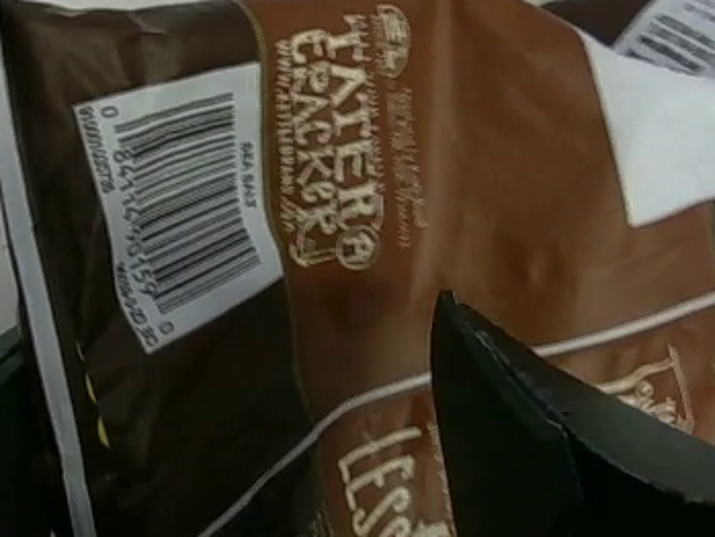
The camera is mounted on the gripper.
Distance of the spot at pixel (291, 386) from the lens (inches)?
About 6.0 inches
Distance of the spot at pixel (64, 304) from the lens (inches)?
About 4.8 inches
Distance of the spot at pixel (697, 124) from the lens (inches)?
About 6.7 inches
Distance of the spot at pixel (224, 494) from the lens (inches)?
About 5.6 inches
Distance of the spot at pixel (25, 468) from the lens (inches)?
About 4.7 inches
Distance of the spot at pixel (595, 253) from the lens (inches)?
About 6.4 inches
